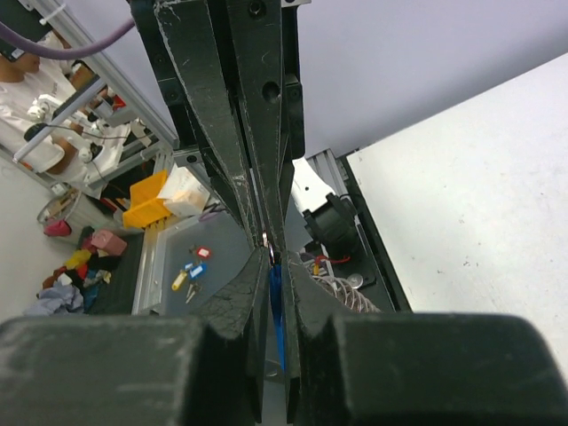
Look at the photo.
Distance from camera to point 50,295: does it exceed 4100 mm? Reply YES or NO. NO.
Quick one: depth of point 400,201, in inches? Roughly 27.2 in.
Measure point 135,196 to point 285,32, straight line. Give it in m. About 0.986 m.
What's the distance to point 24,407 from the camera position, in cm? The depth is 2.8 cm.
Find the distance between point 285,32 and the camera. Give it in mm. Looks like 172 mm.
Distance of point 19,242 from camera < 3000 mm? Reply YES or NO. YES.
